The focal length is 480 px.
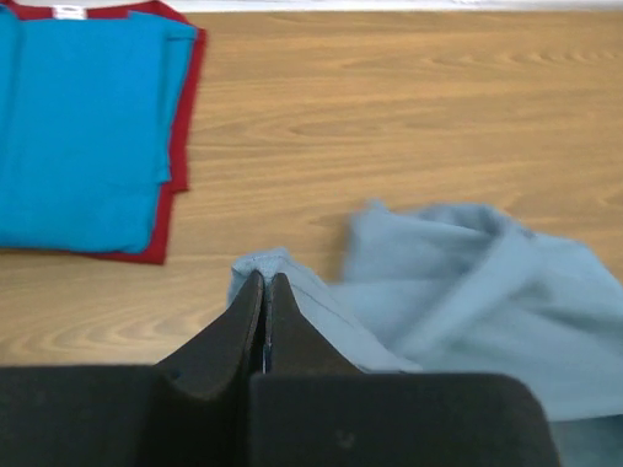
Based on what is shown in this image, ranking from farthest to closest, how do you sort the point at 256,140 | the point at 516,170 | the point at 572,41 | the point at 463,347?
the point at 572,41 → the point at 516,170 → the point at 256,140 → the point at 463,347

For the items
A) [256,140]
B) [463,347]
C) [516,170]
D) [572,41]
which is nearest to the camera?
[463,347]

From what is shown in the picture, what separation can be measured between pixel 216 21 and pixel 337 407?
509mm

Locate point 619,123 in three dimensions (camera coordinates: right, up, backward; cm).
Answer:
(32.7, 11.7, -51.9)

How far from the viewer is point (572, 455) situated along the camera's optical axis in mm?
405

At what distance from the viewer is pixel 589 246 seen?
18.40 inches

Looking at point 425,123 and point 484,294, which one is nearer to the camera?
point 484,294

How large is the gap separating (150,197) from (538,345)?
0.35 metres

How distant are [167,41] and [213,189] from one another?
0.14 meters

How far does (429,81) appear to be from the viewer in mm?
496

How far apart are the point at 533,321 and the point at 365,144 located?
216mm

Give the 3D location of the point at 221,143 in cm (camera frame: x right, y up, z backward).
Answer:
(-8.3, 8.3, -43.8)

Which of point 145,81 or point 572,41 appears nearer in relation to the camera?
point 145,81

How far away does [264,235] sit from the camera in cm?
41.9

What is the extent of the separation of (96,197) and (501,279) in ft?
1.12

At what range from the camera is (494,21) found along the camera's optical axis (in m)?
0.54

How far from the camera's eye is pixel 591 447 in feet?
1.34

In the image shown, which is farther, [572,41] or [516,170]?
[572,41]

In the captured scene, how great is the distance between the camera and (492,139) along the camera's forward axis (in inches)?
19.17

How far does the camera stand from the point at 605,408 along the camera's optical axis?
16.22 inches

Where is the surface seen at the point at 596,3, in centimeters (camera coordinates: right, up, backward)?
(33.3, 26.9, -56.7)

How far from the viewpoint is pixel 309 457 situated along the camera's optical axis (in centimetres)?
3.0

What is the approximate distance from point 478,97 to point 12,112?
437mm
